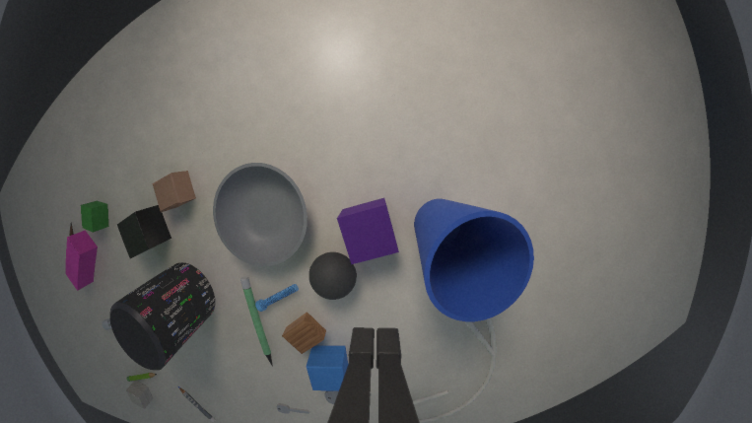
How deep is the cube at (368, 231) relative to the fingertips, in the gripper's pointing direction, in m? 0.116
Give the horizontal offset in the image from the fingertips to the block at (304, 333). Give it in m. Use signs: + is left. +0.075
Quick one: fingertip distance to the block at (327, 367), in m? 0.183
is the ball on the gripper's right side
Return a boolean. False
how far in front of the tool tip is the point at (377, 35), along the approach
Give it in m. 0.145
